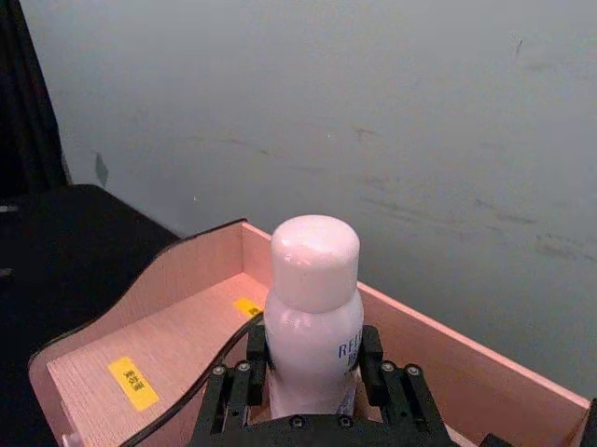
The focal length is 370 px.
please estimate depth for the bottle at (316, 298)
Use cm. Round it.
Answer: around 13 cm
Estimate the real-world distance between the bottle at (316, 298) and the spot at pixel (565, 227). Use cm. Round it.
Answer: around 20 cm
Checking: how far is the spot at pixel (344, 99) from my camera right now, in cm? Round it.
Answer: around 32 cm
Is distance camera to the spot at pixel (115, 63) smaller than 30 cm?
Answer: nope
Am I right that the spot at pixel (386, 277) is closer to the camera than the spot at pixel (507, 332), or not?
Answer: nope
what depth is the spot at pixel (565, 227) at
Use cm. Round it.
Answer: around 24 cm
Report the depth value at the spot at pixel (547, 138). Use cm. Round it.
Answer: around 23 cm
